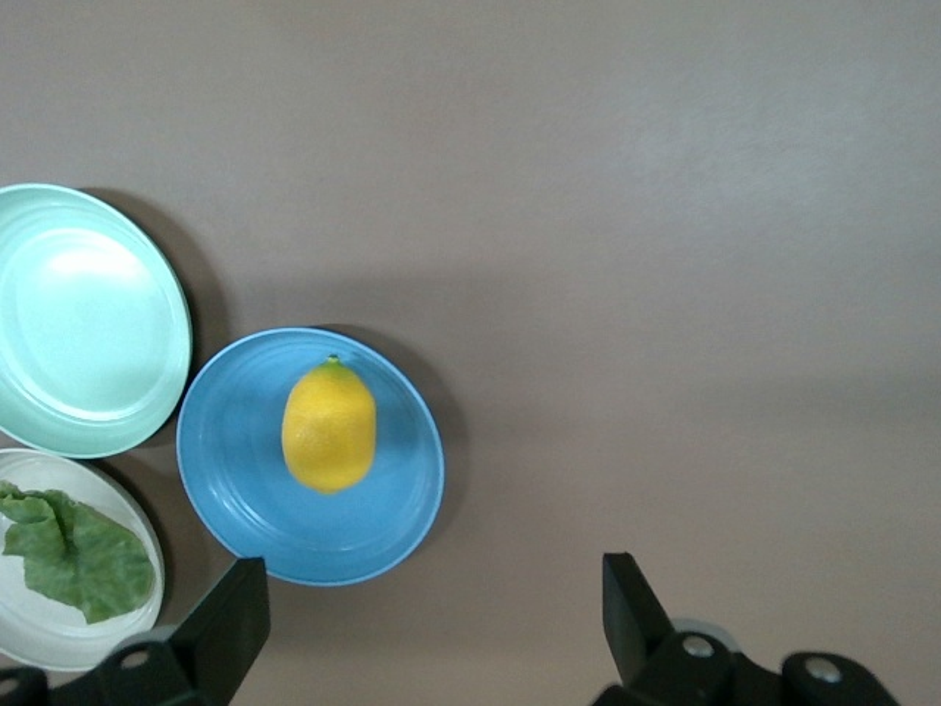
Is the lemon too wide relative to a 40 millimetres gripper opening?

yes

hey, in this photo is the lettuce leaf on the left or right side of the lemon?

left

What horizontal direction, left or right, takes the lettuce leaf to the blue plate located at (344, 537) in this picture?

right

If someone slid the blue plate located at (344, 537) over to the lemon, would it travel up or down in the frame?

up

